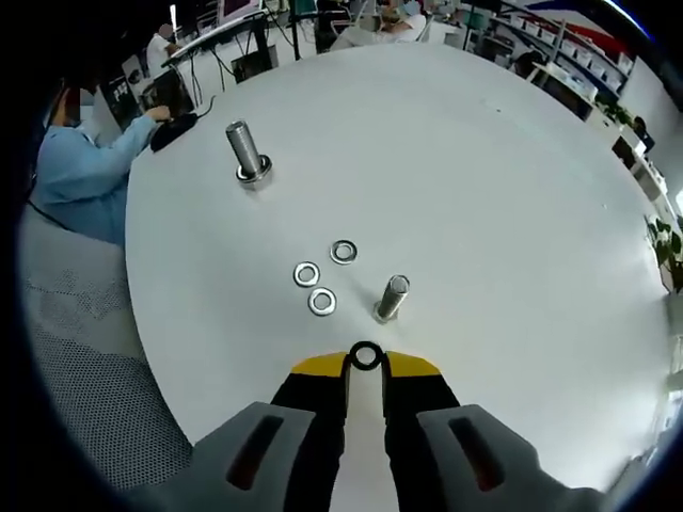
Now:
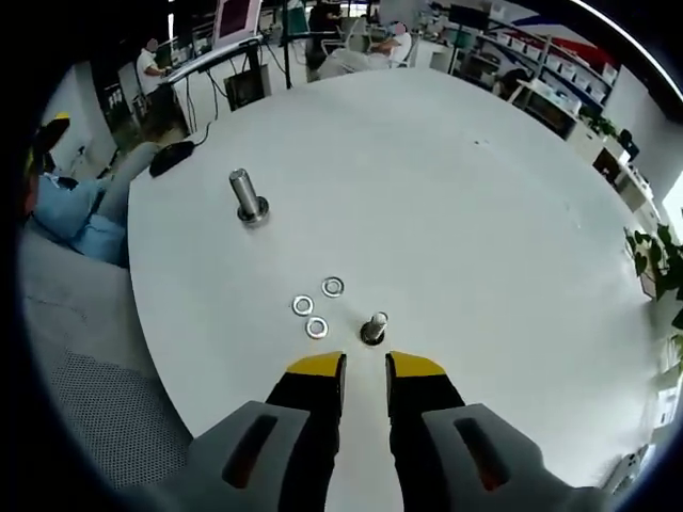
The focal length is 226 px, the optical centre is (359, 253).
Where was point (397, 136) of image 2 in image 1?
[414, 99]
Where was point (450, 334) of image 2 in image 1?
[479, 312]
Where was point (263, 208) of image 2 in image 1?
[264, 166]
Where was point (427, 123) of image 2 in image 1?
[445, 89]
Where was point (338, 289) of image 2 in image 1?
[350, 255]
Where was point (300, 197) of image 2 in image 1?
[307, 157]
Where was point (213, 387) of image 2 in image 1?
[204, 370]
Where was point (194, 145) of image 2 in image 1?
[198, 117]
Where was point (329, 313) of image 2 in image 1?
[337, 283]
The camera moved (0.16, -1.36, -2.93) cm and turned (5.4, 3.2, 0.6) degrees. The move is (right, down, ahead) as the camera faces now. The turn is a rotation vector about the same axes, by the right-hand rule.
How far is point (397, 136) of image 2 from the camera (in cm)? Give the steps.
Match in image 1: (414, 99)
Lens distortion: too large to triangulate
Estimated depth ≈ 32.9 cm
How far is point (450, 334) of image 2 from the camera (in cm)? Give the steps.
Match in image 1: (479, 312)
Lens distortion: too large to triangulate
Estimated depth ≈ 17.3 cm
